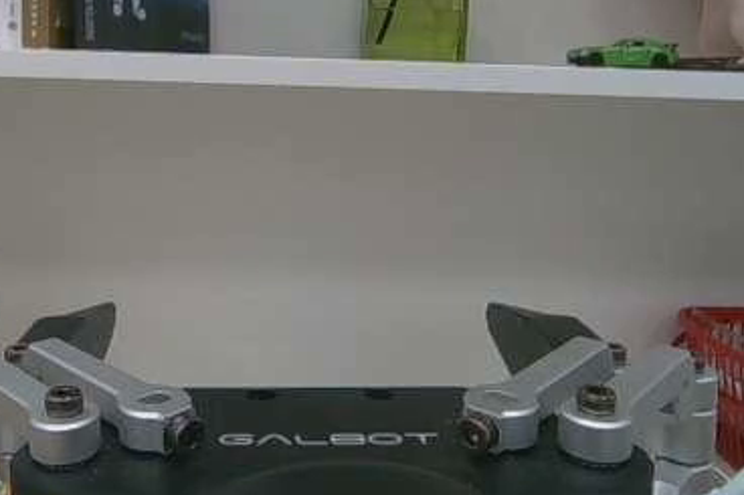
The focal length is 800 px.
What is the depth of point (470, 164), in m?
0.762
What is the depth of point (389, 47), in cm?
71.8
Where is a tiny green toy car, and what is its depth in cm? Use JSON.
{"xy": [629, 53], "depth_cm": 59.1}
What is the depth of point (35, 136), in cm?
74.7
